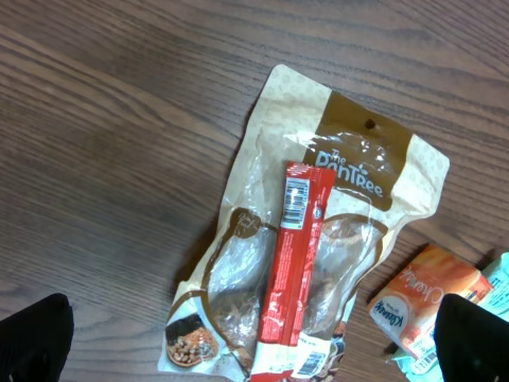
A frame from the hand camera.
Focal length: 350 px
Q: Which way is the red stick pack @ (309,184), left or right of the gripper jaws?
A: Right.
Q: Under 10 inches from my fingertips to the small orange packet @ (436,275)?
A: Yes.
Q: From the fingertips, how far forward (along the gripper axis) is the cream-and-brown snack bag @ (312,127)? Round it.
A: 0.15 meters.
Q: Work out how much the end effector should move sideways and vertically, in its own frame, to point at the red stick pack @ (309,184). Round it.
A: Right: 0.04 meters; down: 0.02 meters.
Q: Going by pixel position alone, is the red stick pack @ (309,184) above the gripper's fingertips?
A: Yes.
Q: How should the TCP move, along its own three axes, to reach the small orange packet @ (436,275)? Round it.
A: Right: 0.14 meters; down: 0.09 meters; forward: 0.13 meters.
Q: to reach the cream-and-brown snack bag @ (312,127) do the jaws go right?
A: Yes.
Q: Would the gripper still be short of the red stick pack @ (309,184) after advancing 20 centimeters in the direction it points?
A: No.
